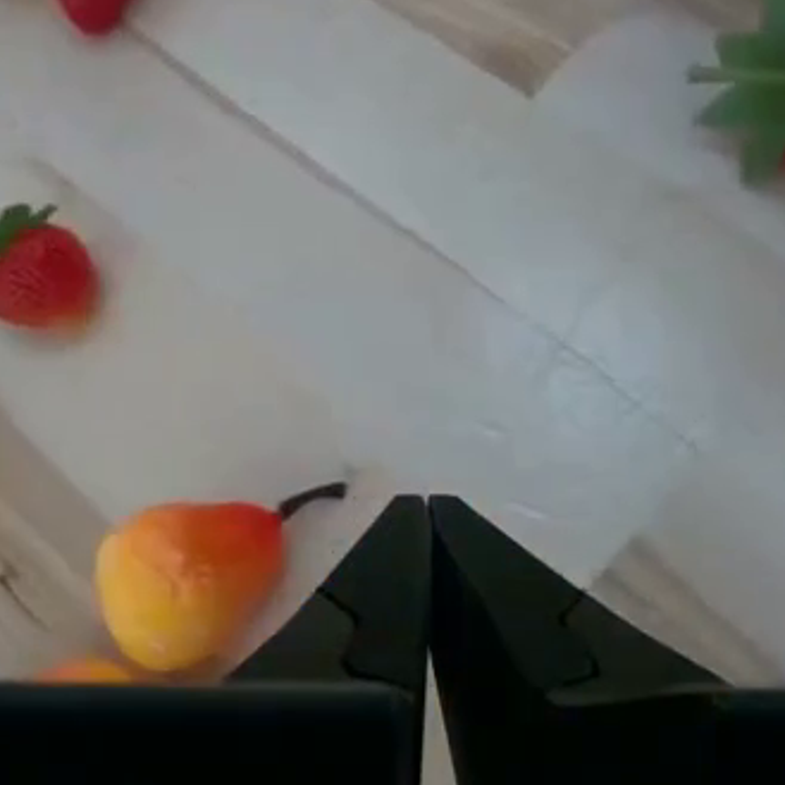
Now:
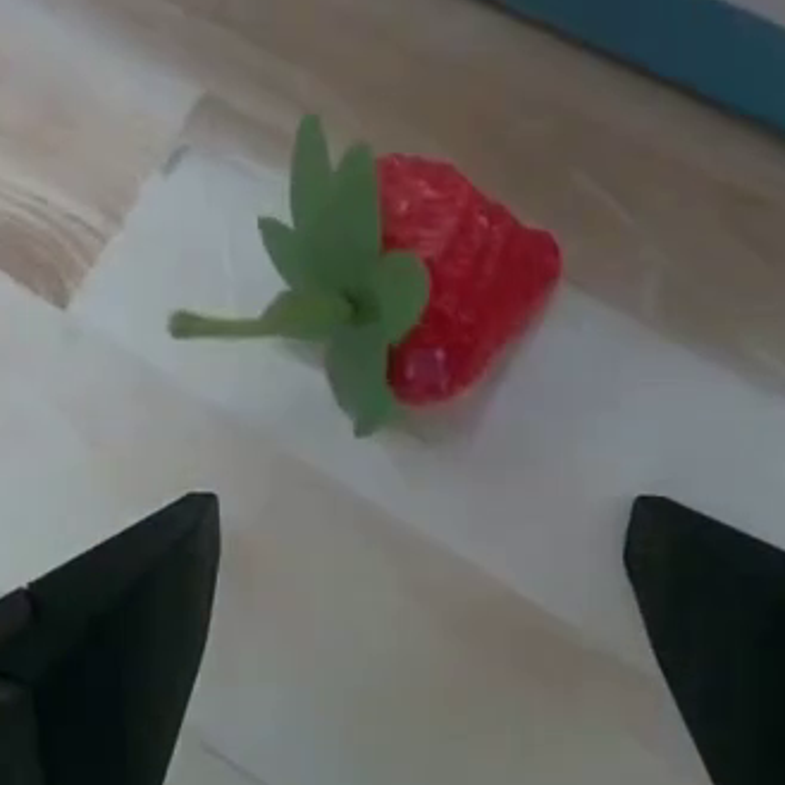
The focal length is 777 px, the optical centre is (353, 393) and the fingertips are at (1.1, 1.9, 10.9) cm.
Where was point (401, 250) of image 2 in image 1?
out of view
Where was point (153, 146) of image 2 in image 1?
[610, 4]
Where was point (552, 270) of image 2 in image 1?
out of view
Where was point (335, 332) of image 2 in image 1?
[774, 109]
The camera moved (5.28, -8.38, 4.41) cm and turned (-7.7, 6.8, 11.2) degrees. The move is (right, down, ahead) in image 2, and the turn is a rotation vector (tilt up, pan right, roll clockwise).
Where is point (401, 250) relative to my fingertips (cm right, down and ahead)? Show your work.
In image 1: out of view, so can't triangulate
Depth ~ 9.4 cm
Right of the camera = (x - centre x) * depth / focal length = (401 - 353) * 9.4 / 777 = 0.6 cm
Down from the camera = (y - centre y) * depth / focal length = (250 - 393) * 9.4 / 777 = -1.7 cm
From the fingertips = (right, down, depth) - fingertips = (0.6, -1.7, 9.4) - (1.1, 1.9, 10.9) = (-0.5, -3.6, -1.5) cm
Between the fingers? no
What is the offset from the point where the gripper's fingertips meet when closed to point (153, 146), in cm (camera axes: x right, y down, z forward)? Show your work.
In image 1: (610, 4)
Lens distortion: small
Corrected for the turn = (610, 4) rotated by (7.7, -6.8, -11.2) degrees = (434, -161)
Parallax in y = -161 - 146 = -307 px
Pixels from centre = -161 - 393 = -554 px
Depth = (focal length * move down - pixels from centre * move ahead) / parallax = (777 * (-8.38) - (-554) * 4.41) / (-307) = (-6511.26 - (-2443.14)) / (-307) = -4068.12 / (-307) = 13.3 cm
Right of the camera = (x - centre x) * depth / focal length = (153 - 353) * 13.3 / 777 = -3.4 cm
Down from the camera = (y - centre y) * depth / focal length = (146 - 393) * 13.3 / 777 = -4.2 cm
From the fingertips = (right, down, depth) - fingertips = (-3.4, -4.2, 13.3) - (1.1, 1.9, 10.9) = (-4.5, -6.1, 2.4) cm
Between the fingers? no
